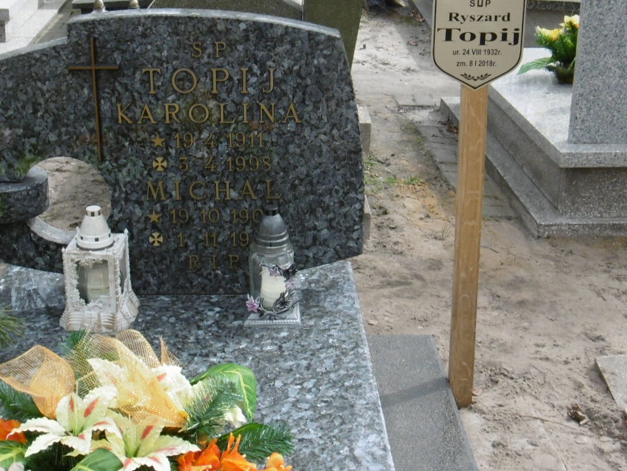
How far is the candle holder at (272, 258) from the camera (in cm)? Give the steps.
Edges: (269, 205), (274, 325)
Actual size ≈ 30.3 cm
Apparent size = √((274 - 269)² + (325 - 205)²) = 120 px
Focal length ≈ 1050 px
Distance from the camera = focal length × actual size / apparent size = 1050 × 30.3 / 120 = 265.1 cm
